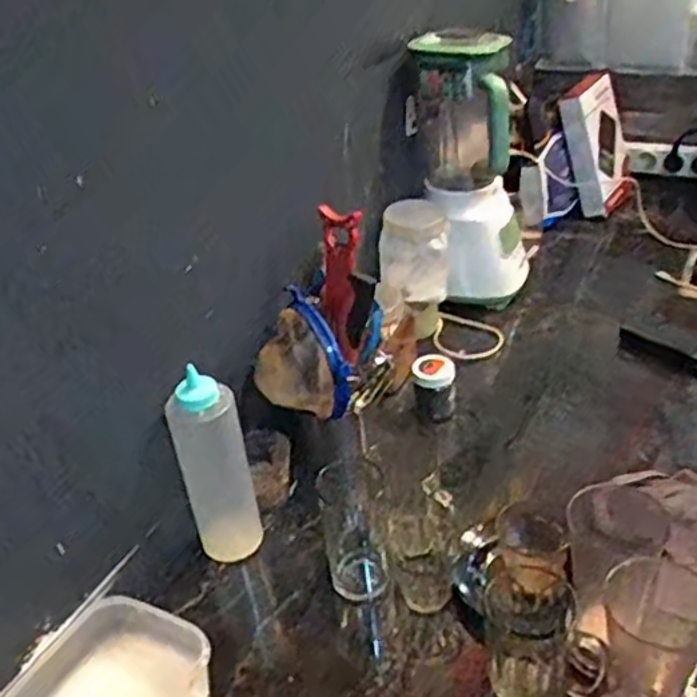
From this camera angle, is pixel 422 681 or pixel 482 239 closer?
pixel 422 681

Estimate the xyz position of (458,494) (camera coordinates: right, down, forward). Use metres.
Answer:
(0.138, 0.183, 0.970)

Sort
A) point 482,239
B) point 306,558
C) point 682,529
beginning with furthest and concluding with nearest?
point 482,239
point 306,558
point 682,529

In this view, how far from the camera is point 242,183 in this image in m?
0.829

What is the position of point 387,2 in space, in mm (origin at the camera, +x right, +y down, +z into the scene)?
(51, -451, 1004)

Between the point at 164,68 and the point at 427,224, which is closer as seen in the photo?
the point at 164,68

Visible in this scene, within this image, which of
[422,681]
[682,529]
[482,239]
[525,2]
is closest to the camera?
[422,681]

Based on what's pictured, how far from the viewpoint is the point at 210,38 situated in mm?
762

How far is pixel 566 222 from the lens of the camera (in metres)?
1.443

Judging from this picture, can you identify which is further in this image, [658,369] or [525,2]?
[525,2]

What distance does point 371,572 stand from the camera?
81.0cm

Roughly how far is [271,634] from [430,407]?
1.292 feet

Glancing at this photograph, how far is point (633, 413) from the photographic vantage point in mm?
1017

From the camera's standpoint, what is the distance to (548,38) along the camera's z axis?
1.688 meters

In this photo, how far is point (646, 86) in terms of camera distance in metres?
1.402

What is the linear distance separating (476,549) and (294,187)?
17.29 inches

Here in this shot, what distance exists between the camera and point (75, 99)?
726 mm

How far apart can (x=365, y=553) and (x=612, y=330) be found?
0.561m

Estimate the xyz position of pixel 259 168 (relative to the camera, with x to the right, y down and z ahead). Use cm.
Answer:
(-9.7, -19.6, 84.3)

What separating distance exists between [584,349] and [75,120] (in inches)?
30.56

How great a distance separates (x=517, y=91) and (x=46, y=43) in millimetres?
1039

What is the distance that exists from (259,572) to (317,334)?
0.294m

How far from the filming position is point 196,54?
2.485ft
